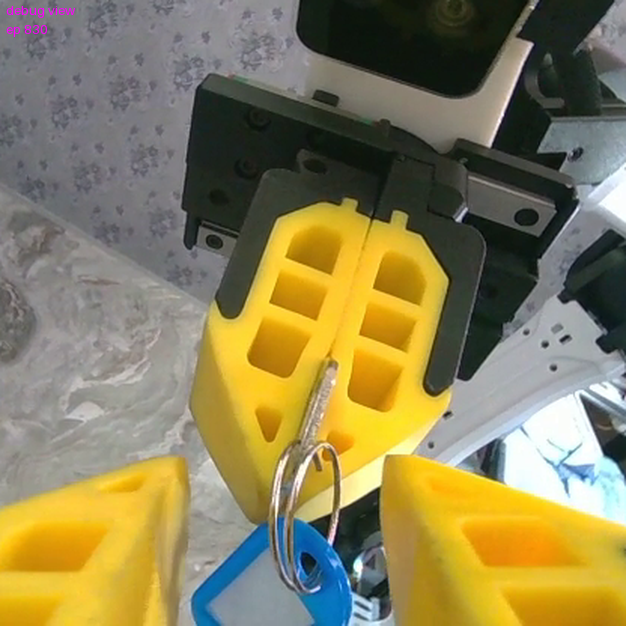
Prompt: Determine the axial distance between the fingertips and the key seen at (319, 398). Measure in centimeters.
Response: 1.7

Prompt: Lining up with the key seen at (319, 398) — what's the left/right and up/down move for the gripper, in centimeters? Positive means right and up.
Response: 0.6, 0.4

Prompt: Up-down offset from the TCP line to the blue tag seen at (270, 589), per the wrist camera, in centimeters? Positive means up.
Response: -2.6

